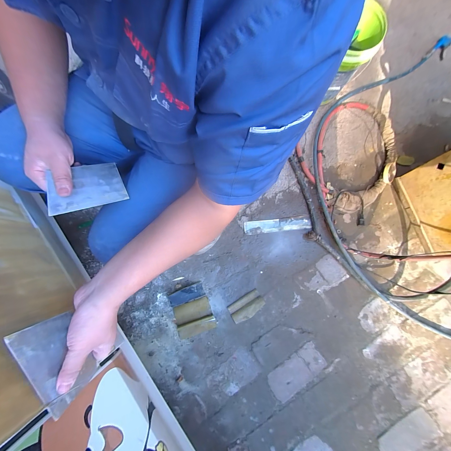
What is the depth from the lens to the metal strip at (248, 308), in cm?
75.4
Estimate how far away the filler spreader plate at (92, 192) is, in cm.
34.6
